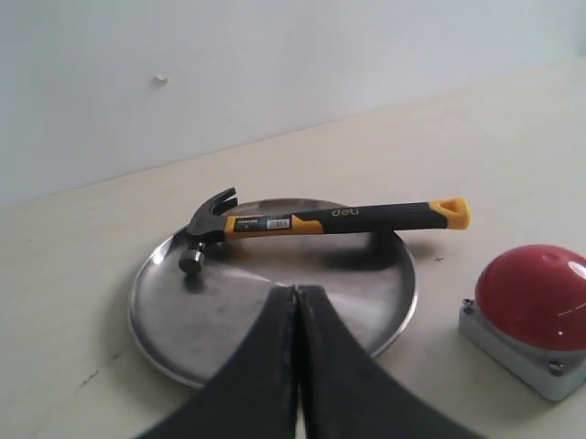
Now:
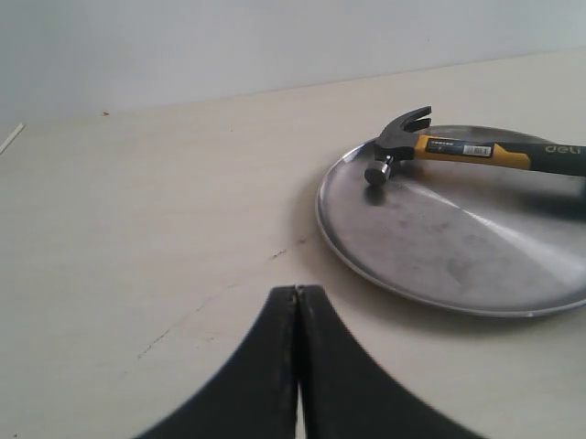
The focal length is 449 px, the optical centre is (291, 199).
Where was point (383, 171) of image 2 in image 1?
[196, 259]
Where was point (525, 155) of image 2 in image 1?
[317, 222]
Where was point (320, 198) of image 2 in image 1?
[132, 302]
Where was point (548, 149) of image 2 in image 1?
[334, 213]
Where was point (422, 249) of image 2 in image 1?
[241, 333]
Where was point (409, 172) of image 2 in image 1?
[224, 253]
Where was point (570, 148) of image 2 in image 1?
[351, 210]
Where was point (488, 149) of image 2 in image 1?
[287, 221]
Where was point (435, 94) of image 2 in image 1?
[242, 172]
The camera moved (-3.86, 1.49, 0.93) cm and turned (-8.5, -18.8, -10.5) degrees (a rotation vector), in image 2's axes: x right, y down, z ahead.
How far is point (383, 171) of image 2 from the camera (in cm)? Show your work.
Match in image 1: (196, 259)
Lens distortion: small
With the camera's turn undone = (196, 259) rotated by (8.5, 18.8, 10.5) degrees = (342, 187)
Parallax in x = 342 - 383 = -41 px
Pixels from centre = 342 - 291 = 51 px
Depth = (focal length * move right - pixels from centre * move ahead) / parallax = (449 * (-3.86) - 51 * 0.93) / (-41) = (-1733.14 - 47.43) / (-41) = -1780.57 / (-41) = 43.4 cm
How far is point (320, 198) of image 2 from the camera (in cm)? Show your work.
Match in image 1: (132, 302)
Lens distortion: small
With the camera's turn undone = (132, 302) rotated by (8.5, 18.8, 10.5) degrees = (278, 214)
Parallax in x = 278 - 320 = -42 px
Pixels from centre = 278 - 291 = -13 px
Depth = (focal length * move right - pixels from centre * move ahead) / parallax = (449 * (-3.86) - (-13) * 0.93) / (-42) = (-1733.14 - (-12.09)) / (-42) = -1721.05 / (-42) = 41.0 cm
